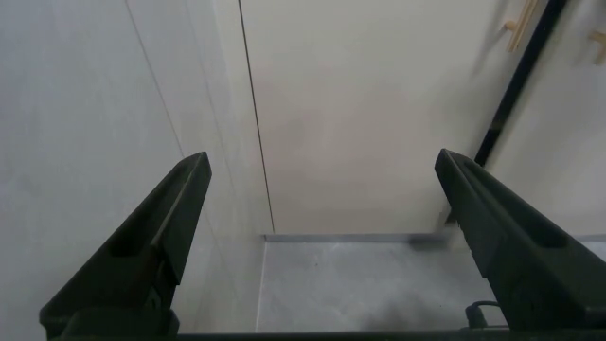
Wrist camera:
How far away does the grey floor at pixel (360, 284) sit from the point where this was shot?
~30.2 in
How far away does the closed door at pixel (369, 114) sit from the point where this was shot?
~20.0 in
How far away does the point at (226, 236) sit from the point where this was shot?
~18.0 in
How far away does the point at (16, 52) sit from the point where this was shot?
~5.3 in
How far away does the point at (333, 129) sit from the point where this was shot?
~20.8 in
How far away does the point at (372, 237) sit from the point where this was shot?
~33.4 in
What's the depth of the point at (214, 114) in this frame?
~15.3 in
